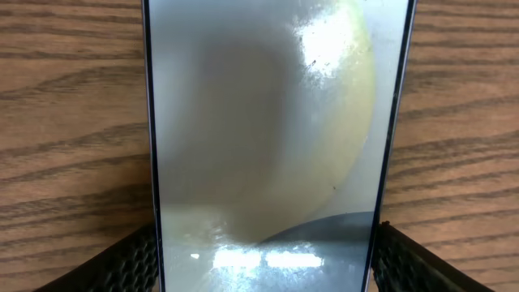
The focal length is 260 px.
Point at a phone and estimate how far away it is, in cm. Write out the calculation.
Pixel: (268, 138)
Edges: (151, 146), (389, 146)
Size in the image = 389 - 151 = 238 px
Actual size ≈ 7.2 cm
Distance from the camera = focal length × actual size / size in the image = 260 × 7.2 / 238 = 7.9 cm
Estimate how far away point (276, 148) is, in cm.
7.8
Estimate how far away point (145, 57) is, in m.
0.082
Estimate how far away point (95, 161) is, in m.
0.090
